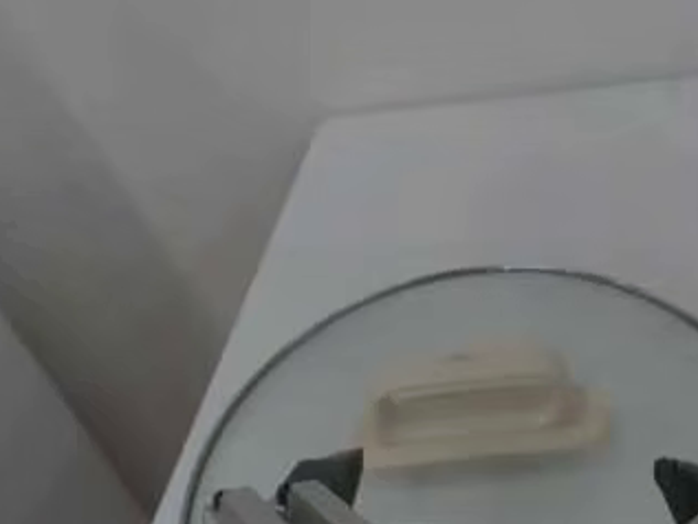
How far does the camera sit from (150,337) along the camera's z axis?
2.941ft

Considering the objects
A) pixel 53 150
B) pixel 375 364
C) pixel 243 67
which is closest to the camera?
pixel 375 364

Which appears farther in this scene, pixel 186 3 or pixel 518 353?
pixel 186 3

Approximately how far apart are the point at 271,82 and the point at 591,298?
387 millimetres

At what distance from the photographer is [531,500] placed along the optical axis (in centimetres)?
30.6

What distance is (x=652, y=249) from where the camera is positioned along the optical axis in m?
0.43

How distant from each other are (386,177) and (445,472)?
29.5cm

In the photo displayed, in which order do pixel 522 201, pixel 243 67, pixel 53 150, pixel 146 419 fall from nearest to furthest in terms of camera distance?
pixel 522 201 < pixel 243 67 < pixel 53 150 < pixel 146 419

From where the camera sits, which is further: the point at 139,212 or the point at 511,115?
the point at 139,212

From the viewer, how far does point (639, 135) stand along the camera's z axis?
54.5cm

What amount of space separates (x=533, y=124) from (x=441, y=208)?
13.7 centimetres

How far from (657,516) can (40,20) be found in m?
0.63

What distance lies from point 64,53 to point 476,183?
0.39 metres

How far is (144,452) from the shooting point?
103.9 centimetres

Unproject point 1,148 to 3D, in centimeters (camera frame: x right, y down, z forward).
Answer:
(-32.7, -10.7, 76.4)

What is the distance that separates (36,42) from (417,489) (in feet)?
1.82

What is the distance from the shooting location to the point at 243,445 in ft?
1.22

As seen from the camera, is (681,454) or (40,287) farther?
(40,287)

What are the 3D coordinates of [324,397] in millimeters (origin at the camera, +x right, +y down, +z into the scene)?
(-11, 71, 387)

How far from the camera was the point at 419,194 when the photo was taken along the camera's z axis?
1.774 ft

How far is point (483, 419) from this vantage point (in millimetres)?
312

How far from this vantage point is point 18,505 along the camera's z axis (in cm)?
68.1

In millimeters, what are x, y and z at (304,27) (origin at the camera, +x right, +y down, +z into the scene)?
(-34, -200, 642)
